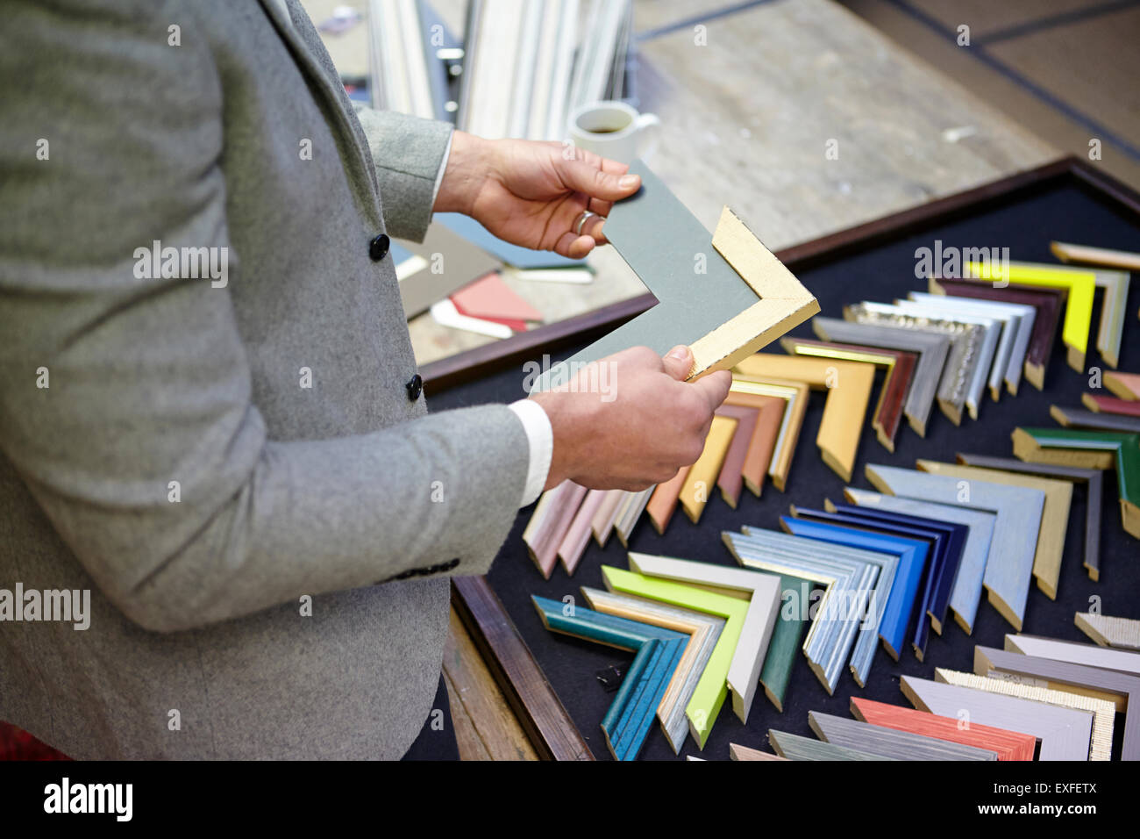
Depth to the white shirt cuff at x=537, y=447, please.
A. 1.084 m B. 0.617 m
A.
